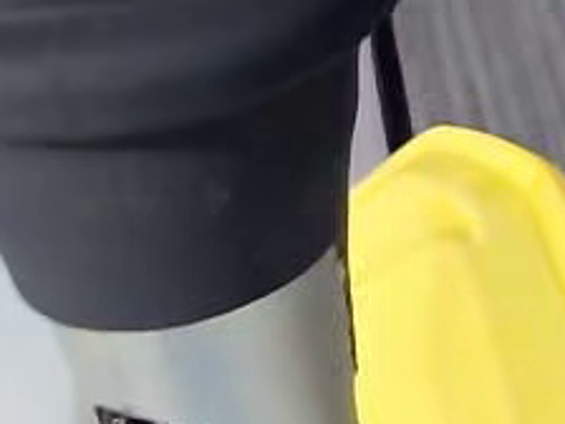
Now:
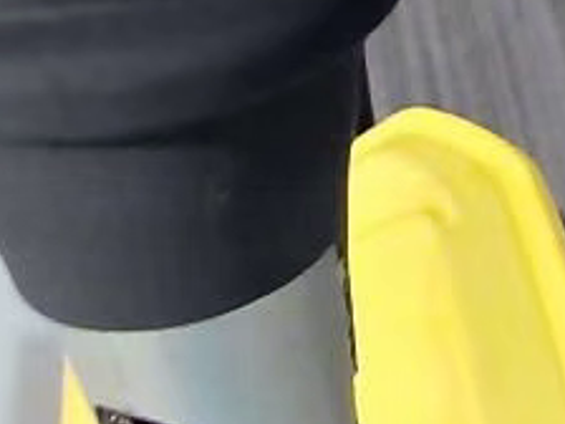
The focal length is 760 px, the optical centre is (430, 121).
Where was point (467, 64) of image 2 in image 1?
[513, 86]
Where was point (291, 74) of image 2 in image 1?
on the gripper
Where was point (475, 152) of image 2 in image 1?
moved
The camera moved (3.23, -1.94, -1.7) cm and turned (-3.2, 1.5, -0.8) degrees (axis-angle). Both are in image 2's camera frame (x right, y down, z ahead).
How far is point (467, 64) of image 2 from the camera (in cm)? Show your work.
In image 1: (513, 86)
Lens distortion: small
Without the rotation = (513, 86) rotated by (3.2, -1.5, 0.8) degrees = (494, 44)
Parallax in x = 494 − 467 = 27 px
Pixels from centre = 494 − 430 = 64 px
Depth = (focal length × move right − pixels from centre × move ahead) / parallax = (760 × 3.23 − 64 × (-1.7)) / 27 = (2454.8 − (-108.8)) / 27 = 2563.6 / 27 = 94.9 cm
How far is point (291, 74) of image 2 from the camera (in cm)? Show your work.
In image 1: it moves with the camera, so can't triangulate
Depth by eye ≈ 5.3 cm
